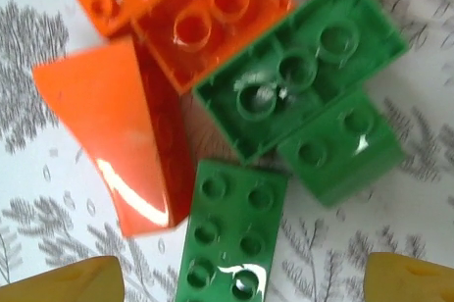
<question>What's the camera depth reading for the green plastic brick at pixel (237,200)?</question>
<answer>around 129 millimetres</answer>
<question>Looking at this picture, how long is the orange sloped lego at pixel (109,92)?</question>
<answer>around 64 millimetres</answer>
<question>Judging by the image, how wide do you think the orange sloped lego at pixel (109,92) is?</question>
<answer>around 37 millimetres</answer>
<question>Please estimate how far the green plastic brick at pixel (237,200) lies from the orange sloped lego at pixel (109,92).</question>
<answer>around 55 millimetres</answer>
